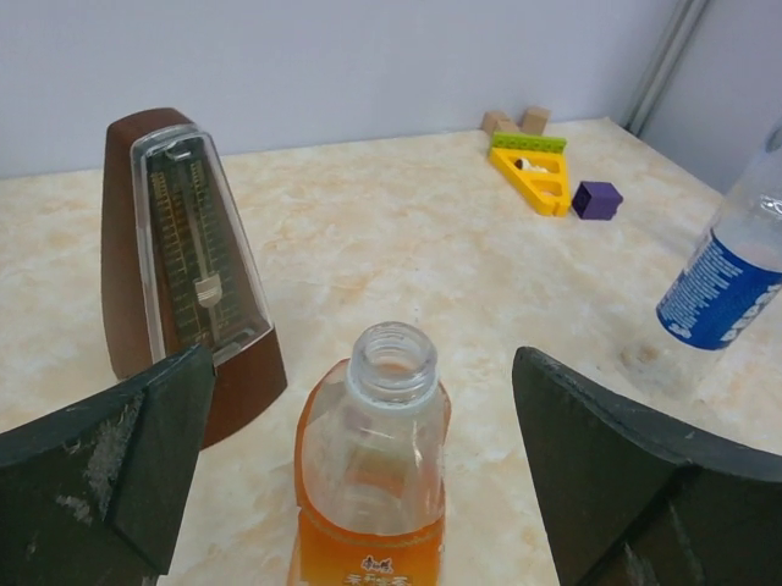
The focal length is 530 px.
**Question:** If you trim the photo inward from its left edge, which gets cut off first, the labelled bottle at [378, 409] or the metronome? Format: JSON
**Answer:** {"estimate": "the metronome"}

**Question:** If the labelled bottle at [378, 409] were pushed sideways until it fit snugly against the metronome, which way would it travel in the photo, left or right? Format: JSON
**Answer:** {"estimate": "left"}

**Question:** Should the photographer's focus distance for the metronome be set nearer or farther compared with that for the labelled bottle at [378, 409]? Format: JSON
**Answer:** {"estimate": "farther"}

